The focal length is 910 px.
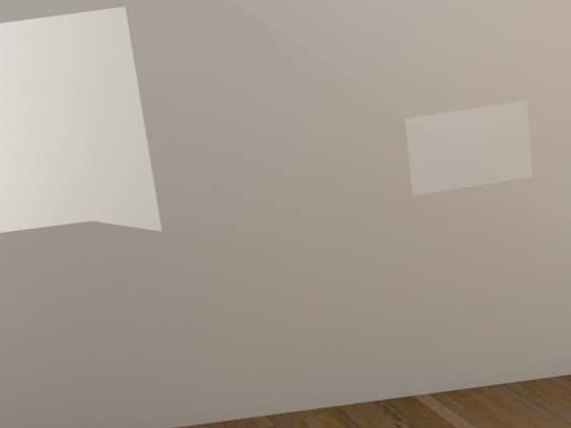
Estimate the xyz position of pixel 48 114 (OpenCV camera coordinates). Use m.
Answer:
(-0.87, -0.37, 3.30)

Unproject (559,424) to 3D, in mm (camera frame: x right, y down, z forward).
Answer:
(985, 761, 3324)

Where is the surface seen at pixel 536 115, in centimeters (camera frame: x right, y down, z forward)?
(95, -37, 349)

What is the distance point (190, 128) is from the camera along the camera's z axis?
336 centimetres

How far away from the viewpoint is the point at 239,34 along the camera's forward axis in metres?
3.31

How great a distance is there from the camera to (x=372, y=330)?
3.60m

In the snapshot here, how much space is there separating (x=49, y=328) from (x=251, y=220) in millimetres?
888

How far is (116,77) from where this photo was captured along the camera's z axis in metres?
3.30

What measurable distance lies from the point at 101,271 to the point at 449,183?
1.37 metres

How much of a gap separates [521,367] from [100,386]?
5.52ft

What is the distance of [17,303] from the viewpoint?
135 inches

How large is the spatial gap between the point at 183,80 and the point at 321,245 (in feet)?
2.70

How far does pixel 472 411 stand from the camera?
3.49 m

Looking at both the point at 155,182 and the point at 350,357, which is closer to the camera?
the point at 155,182

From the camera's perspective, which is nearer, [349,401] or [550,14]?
[550,14]

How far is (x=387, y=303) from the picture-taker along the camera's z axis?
3586 mm

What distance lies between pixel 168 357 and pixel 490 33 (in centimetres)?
174

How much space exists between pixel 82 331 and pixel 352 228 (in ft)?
3.68

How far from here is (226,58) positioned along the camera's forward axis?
3.33 meters

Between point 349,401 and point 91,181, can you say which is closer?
point 91,181

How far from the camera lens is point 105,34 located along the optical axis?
326 cm
